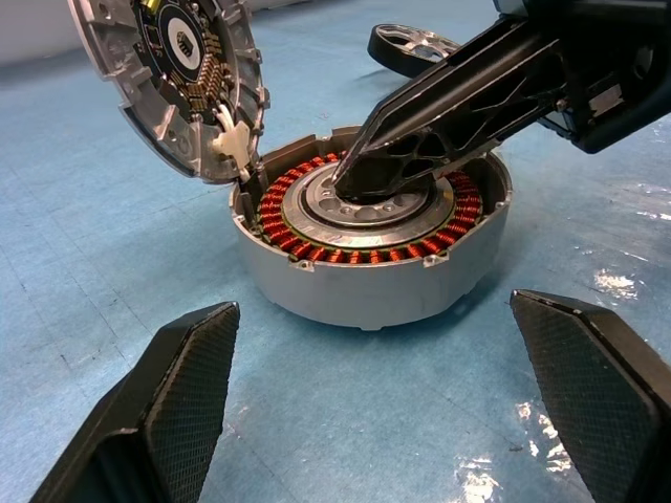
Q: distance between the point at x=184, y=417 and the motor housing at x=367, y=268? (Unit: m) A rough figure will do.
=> About 0.06 m.
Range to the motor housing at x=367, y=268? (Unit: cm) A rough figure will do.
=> About 11 cm.
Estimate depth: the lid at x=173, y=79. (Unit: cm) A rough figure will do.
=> About 13 cm.
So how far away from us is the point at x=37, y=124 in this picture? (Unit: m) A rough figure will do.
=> About 0.32 m.
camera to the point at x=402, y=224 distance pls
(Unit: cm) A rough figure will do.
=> About 13 cm.
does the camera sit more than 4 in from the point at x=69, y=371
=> Yes.
